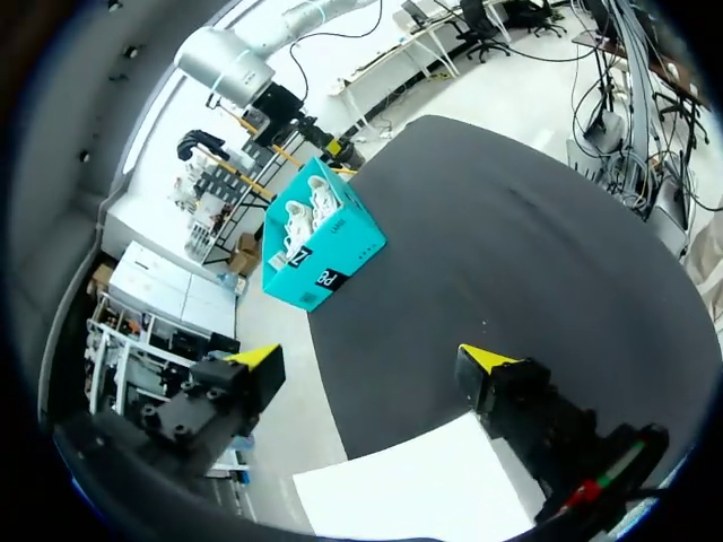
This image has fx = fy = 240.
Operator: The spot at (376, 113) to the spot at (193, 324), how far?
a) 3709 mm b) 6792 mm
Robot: a)
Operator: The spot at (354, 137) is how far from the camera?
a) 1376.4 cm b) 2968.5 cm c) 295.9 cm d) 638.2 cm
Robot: c)
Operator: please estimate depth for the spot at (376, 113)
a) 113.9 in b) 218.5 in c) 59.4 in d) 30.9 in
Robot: a)
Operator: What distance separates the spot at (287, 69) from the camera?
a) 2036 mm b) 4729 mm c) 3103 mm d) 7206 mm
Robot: a)
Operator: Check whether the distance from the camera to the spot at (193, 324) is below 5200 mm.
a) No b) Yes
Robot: b)
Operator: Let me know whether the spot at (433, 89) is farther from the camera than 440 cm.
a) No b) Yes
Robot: a)
